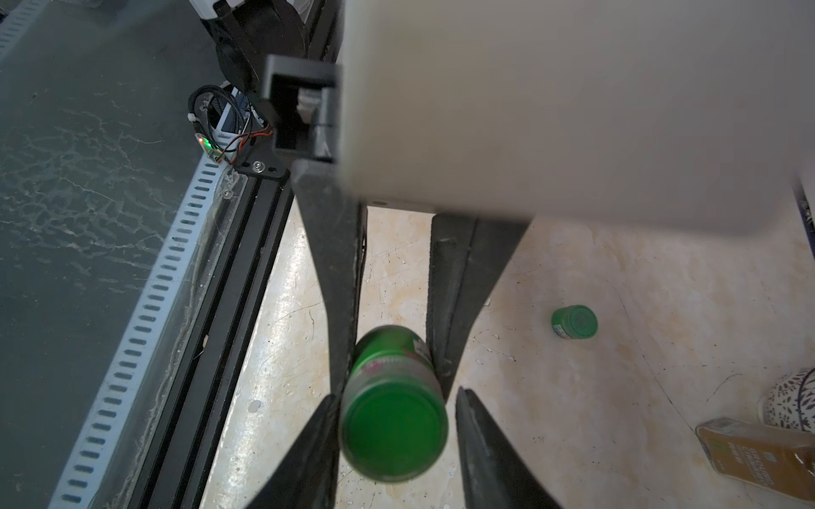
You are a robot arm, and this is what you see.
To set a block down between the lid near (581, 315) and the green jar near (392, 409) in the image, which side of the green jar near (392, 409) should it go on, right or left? right
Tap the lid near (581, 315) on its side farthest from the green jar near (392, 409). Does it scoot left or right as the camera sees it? left
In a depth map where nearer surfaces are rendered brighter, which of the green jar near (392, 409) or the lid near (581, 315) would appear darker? the lid
